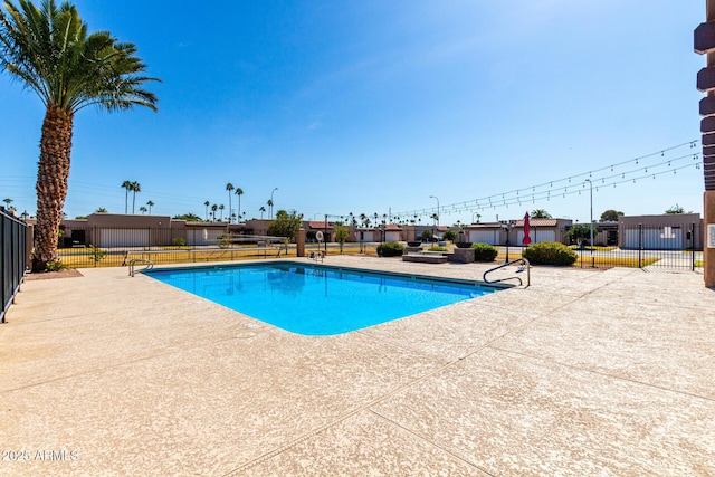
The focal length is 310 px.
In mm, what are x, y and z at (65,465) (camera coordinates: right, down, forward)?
(-1930, 1499, 2080)

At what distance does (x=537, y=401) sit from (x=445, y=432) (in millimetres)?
1132

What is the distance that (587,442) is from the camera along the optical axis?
234cm

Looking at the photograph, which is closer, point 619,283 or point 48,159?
point 619,283

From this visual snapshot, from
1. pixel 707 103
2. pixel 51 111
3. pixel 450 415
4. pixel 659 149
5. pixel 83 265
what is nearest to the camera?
pixel 450 415

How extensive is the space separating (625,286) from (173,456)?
1207 centimetres

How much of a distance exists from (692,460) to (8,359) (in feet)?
22.8

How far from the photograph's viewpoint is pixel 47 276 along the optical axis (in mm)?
11703

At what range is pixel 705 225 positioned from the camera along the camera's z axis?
9688 millimetres

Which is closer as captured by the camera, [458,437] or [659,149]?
[458,437]

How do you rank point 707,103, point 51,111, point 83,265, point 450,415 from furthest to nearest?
point 83,265, point 51,111, point 707,103, point 450,415

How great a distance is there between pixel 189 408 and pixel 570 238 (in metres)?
48.4

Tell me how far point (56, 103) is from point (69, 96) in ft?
1.79

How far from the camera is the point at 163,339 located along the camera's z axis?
4777mm

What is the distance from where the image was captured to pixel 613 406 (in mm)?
2893

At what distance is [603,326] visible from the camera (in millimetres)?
5449

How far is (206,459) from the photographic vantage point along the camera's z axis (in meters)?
2.15

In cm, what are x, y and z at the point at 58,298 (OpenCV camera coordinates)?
(-742, 150, 782)

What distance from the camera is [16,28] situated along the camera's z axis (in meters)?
10.9

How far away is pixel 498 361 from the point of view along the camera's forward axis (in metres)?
3.92

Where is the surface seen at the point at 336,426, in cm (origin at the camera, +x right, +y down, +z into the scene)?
(-17, 152, 256)

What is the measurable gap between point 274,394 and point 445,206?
1612 inches

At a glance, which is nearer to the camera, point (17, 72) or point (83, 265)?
point (17, 72)
